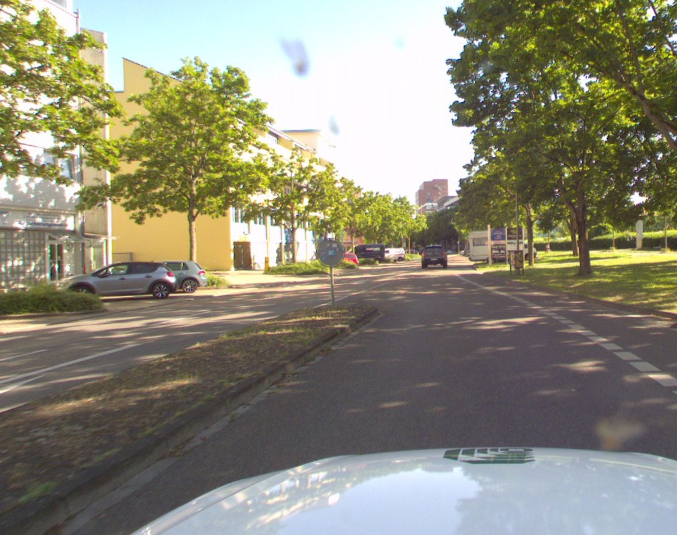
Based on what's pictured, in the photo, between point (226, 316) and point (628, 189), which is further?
point (628, 189)

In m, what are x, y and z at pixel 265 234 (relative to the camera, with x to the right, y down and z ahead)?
(-6.42, -3.24, 57.30)

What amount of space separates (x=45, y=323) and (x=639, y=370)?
1581 centimetres

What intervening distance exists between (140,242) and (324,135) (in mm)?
36595

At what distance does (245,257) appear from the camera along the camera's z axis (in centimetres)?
5365

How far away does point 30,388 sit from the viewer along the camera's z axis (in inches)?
312

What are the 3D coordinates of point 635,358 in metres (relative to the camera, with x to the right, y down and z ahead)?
(3.90, 1.23, 6.55)

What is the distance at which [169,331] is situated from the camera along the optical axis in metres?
13.0

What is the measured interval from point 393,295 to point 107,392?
12.8 m

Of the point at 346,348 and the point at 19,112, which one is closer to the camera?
the point at 346,348

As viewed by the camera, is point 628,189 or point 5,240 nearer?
point 628,189

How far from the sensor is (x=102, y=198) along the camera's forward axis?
27.8 m

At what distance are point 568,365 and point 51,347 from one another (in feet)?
32.2

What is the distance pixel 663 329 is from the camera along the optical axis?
28.9 ft

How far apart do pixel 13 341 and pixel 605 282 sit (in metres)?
16.8

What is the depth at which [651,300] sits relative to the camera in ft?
40.1

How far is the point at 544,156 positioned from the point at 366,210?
155 feet

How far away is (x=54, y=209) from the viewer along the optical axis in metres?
31.5

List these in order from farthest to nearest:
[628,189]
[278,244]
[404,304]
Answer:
1. [278,244]
2. [628,189]
3. [404,304]

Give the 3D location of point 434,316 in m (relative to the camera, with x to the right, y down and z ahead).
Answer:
(2.20, 1.09, 12.15)

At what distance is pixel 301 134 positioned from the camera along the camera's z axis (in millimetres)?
80916

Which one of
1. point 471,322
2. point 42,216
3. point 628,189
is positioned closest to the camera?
point 471,322

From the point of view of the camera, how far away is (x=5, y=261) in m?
29.2
